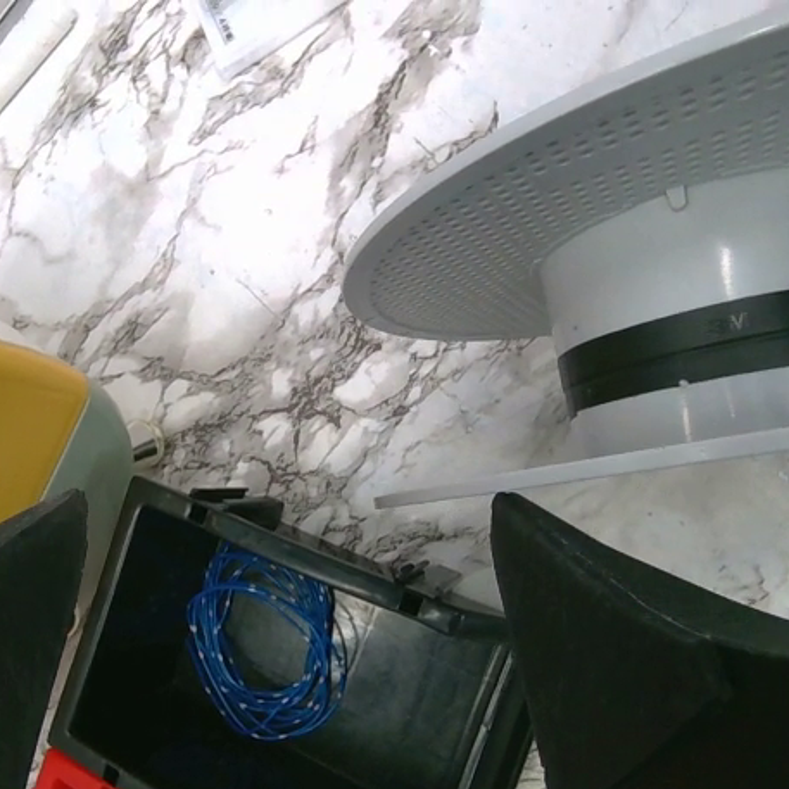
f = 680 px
**Question:** Is it false that the blue coil sits right of the photo's centre?
**Answer:** Yes

**Question:** Should a rope on the blue coil be pulled leftwards to centre it in the frame?
**Answer:** No

